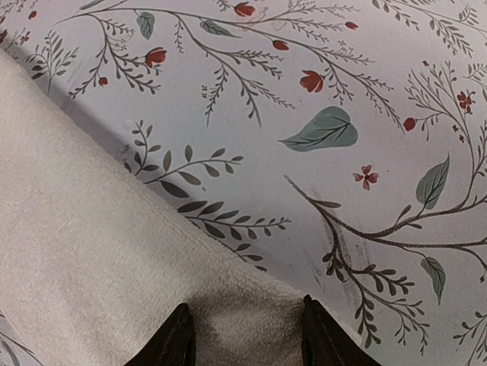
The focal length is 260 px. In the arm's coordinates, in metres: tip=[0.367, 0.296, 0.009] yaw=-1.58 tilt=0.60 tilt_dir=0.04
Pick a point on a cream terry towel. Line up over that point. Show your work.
Cream terry towel: at (100, 261)
Going straight down, the gripper lands at: (248, 314)
Gap right in the image ≈ -0.062 m
Gap up in the image ≈ 0.020 m
Image right, in the arm's axes = (cos(yaw), sin(yaw)) = (cos(-1.58), sin(-1.58)) = (-0.009, -1.000)
Image up, in the arm's axes = (-sin(yaw), cos(yaw)) = (1.000, -0.009)
Move = gap right * image right + gap up * image up = -0.062 * (-0.009, -1.000) + 0.020 * (1.000, -0.009) = (0.021, 0.062) m
New position = tip + move = (0.367, 0.296) + (0.021, 0.062) = (0.388, 0.358) m
Distance to move = sqrt(0.021^2 + 0.062^2) = 0.065 m
Lined up before the move (within 0.02 m)? 0.065 >= 0.02, so no
